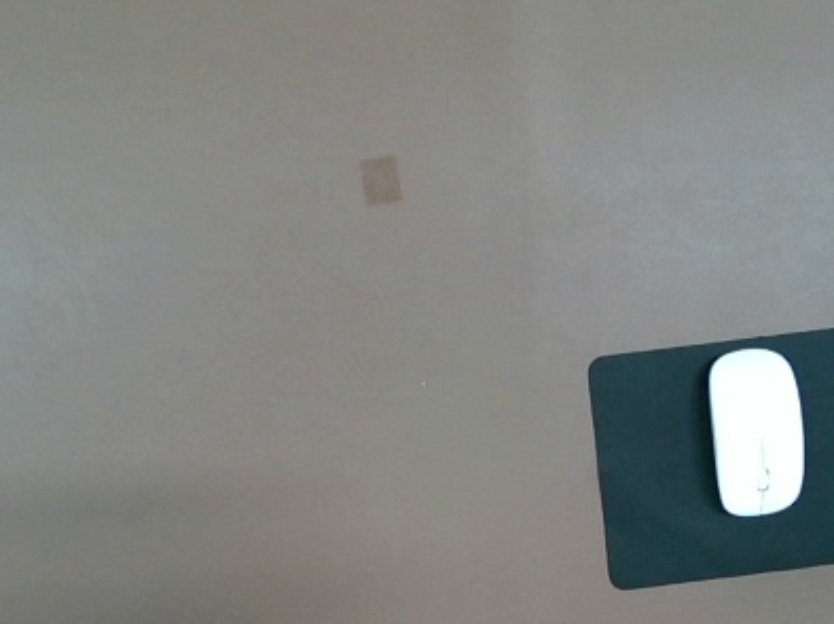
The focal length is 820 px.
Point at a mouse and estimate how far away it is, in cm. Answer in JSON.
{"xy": [754, 390], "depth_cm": 54.6}
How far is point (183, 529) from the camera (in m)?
0.558
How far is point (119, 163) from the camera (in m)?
0.528
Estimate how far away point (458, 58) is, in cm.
52.1
